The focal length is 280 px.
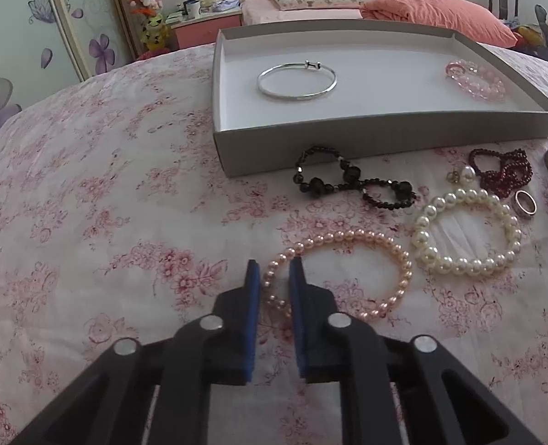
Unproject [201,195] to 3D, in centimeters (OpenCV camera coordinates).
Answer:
(-4.3, -1.6, 16.3)

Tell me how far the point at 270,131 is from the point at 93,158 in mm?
159

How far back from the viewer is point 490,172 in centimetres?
15.1

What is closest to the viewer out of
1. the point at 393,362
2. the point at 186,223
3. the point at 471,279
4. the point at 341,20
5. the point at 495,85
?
the point at 393,362

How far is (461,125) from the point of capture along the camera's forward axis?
0.15 metres

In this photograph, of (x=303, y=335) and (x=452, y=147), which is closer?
(x=303, y=335)

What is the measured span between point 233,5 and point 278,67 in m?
1.79

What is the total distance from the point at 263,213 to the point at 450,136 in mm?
139

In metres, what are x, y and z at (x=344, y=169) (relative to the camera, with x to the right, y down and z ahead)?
(0.041, -0.030, 0.156)

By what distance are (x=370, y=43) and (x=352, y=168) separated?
23.6 cm

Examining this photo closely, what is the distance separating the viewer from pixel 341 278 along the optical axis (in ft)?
0.42

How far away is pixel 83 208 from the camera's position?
0.541 feet

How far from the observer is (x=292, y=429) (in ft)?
0.30

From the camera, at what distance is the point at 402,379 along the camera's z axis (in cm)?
6.6

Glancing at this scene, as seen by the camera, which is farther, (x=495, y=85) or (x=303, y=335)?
(x=495, y=85)

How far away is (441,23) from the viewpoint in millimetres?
788

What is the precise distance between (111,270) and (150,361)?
0.297 ft

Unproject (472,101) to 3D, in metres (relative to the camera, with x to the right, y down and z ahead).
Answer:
(0.196, -0.114, 0.206)

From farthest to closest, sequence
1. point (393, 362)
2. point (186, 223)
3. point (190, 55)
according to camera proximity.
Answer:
point (190, 55) > point (186, 223) > point (393, 362)

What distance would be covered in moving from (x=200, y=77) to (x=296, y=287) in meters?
0.25

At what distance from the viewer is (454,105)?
20.2cm

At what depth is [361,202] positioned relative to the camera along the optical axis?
0.15 m

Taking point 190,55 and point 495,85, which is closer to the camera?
point 495,85
